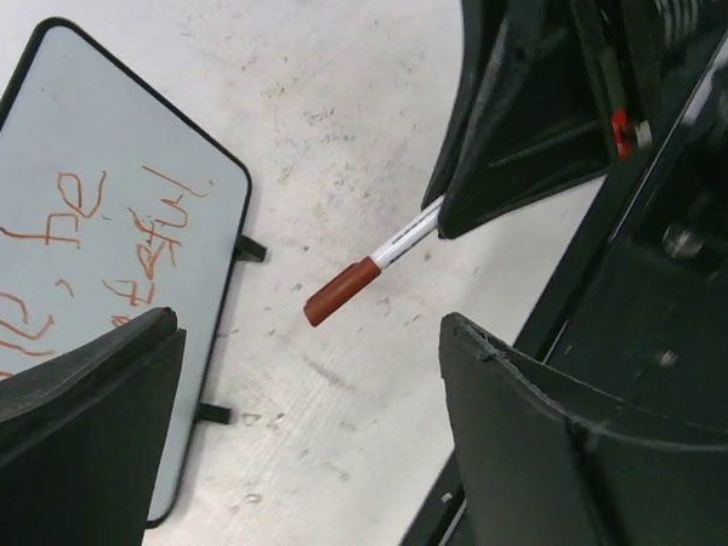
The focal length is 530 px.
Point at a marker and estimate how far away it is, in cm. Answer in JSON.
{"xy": [360, 272], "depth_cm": 24.8}
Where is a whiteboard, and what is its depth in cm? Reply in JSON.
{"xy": [94, 227], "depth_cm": 34.3}
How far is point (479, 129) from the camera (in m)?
0.227
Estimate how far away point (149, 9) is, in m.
0.604
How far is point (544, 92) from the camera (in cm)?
21.8
